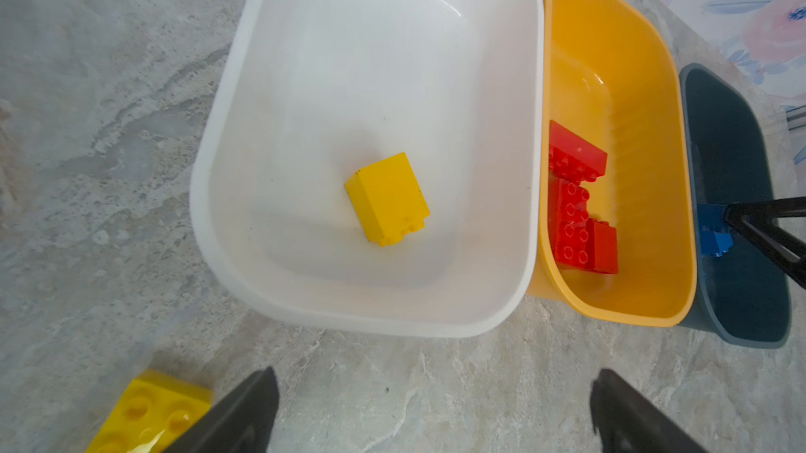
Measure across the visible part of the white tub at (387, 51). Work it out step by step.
Actual span ≈ 16.9 cm
Edge pixels: (213, 106), (541, 121)
Span in pixels = √((541 - 213)² + (121 - 106)²) = 328 px
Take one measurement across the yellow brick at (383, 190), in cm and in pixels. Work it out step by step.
Actual span ≈ 4.0 cm
Edge pixels: (372, 164), (403, 234)
Span in pixels = √((403 - 372)² + (234 - 164)²) = 77 px
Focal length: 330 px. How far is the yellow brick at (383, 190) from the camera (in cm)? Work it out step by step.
Distance from the camera = focal length · actual span / span in pixels = 330 · 4.0 / 77 = 17.1 cm
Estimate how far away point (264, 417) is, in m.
0.087
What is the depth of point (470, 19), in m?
0.267
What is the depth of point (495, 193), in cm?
22.1
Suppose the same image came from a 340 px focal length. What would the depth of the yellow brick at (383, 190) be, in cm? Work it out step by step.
Distance from the camera = focal length · actual span / span in pixels = 340 · 4.0 / 77 = 17.7 cm
